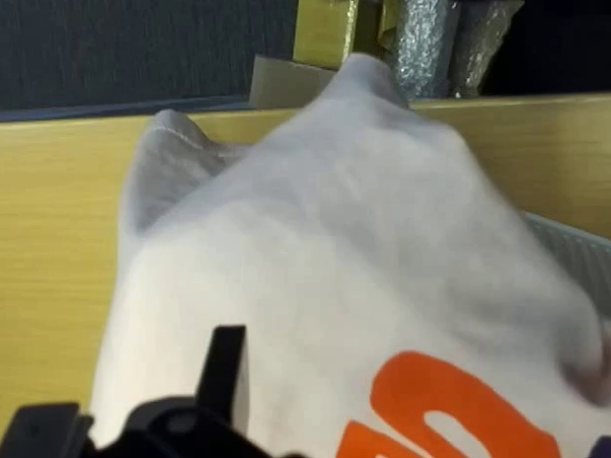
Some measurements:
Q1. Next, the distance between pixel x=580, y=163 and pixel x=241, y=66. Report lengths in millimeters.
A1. 886

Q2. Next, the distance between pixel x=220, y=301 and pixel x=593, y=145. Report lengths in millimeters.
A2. 201

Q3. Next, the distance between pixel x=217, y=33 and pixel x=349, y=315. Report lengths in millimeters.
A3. 1022

